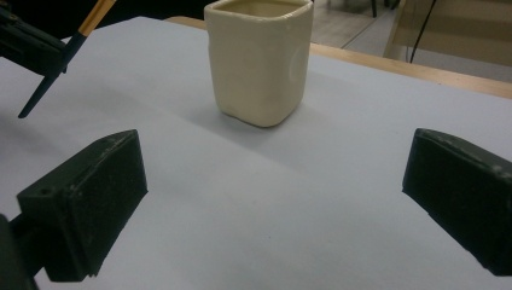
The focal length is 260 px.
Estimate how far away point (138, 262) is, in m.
0.170
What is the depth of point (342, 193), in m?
0.208
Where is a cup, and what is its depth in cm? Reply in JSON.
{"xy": [260, 59], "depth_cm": 21.9}
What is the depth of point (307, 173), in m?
0.226
